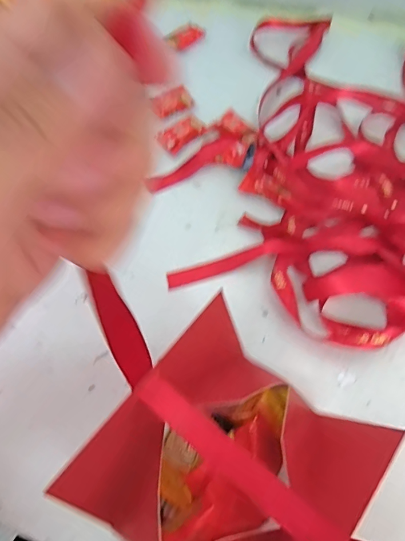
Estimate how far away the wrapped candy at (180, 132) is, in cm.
47.6
